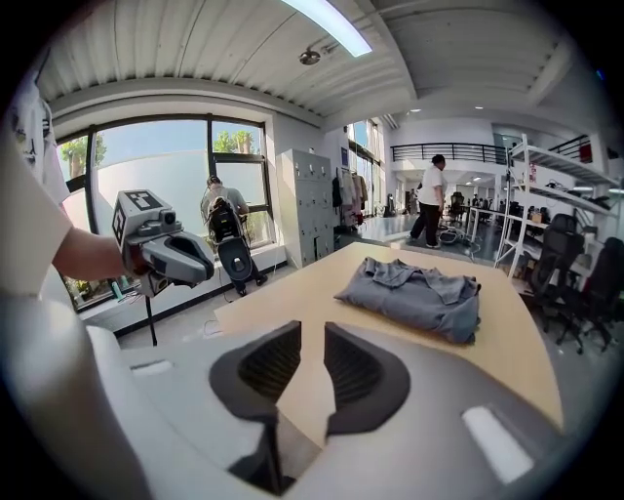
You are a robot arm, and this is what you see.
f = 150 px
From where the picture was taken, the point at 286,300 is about 0.504 meters away.
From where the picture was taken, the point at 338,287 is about 0.560 meters away.
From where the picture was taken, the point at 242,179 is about 2.103 meters away.
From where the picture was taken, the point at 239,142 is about 1.902 meters away.
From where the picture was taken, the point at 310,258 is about 2.471 meters away.
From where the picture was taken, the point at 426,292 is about 0.402 meters away.
